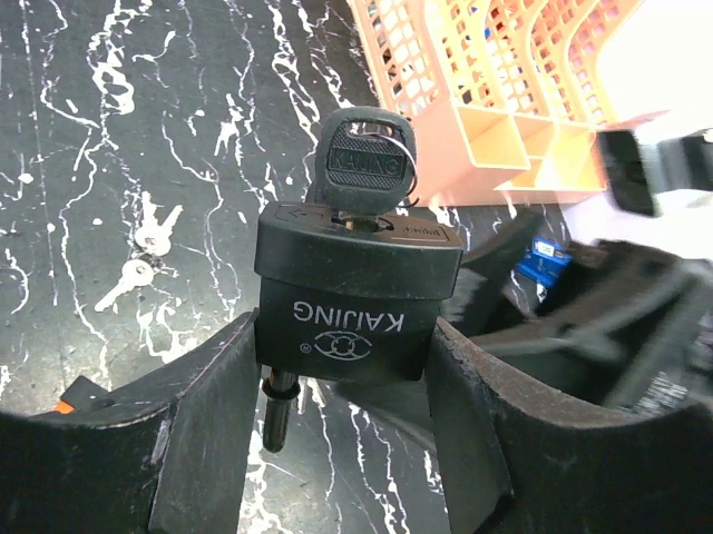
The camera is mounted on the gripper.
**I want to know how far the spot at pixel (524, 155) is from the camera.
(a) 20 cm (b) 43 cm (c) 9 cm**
b

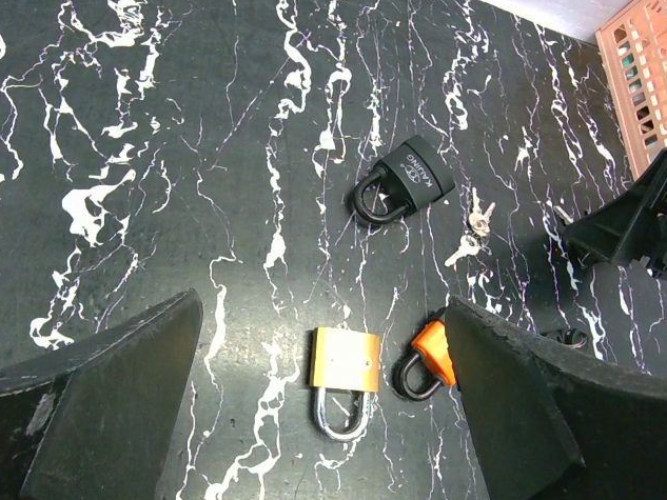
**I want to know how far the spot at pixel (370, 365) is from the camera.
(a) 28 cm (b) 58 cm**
a

